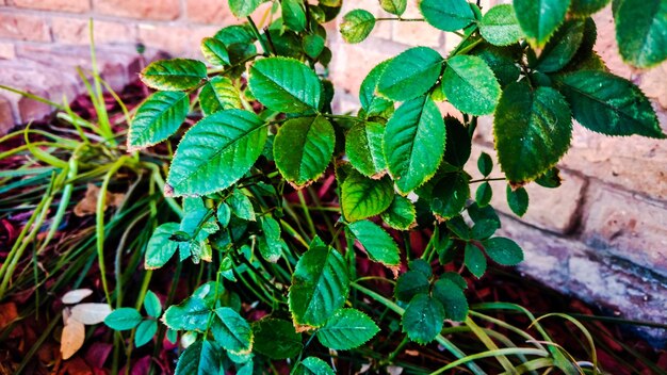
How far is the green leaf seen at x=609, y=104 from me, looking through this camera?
Close to 0.366 meters.
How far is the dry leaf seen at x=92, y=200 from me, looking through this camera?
Close to 0.732 meters.
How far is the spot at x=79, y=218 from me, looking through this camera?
Close to 0.737 meters.
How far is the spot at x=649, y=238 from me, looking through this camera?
Close to 0.600 meters.
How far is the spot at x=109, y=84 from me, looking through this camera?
Close to 0.977 meters.
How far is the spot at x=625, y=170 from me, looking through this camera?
Close to 0.602 meters.
